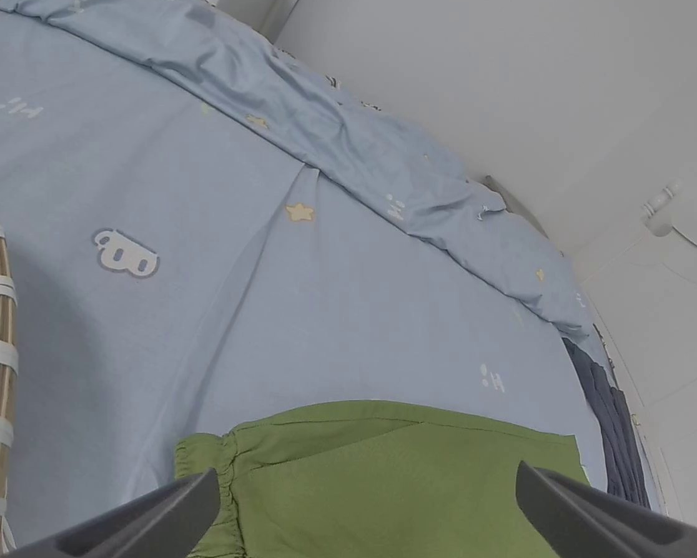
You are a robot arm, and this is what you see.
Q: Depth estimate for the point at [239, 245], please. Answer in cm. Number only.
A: 27.1
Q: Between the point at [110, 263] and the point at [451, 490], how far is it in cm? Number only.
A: 29.5
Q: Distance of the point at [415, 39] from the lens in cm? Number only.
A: 115.1
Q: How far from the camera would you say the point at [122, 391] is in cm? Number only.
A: 15.1
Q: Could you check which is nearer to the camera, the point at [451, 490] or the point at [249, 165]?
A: point at [451, 490]
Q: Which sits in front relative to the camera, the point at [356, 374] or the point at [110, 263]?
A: point at [110, 263]
